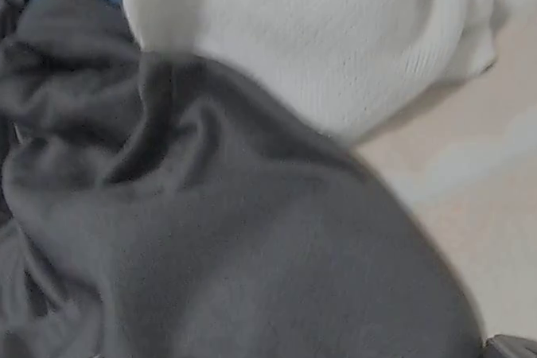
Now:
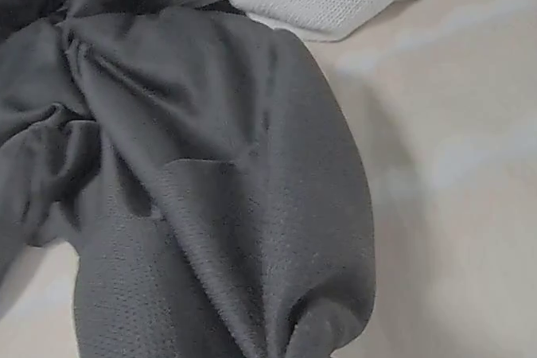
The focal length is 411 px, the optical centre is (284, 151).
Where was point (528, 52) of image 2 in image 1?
out of view
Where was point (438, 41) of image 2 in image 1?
[503, 161]
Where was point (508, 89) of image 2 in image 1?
out of view
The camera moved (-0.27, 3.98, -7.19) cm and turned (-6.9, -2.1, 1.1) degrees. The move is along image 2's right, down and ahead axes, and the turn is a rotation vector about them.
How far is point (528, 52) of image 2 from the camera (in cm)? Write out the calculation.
Match in image 1: out of view, so can't triangulate
Depth by eye: about 16.0 cm
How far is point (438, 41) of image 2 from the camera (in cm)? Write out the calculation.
Match in image 1: (503, 161)
Lens distortion: too large to triangulate
Depth by eye: about 18.5 cm
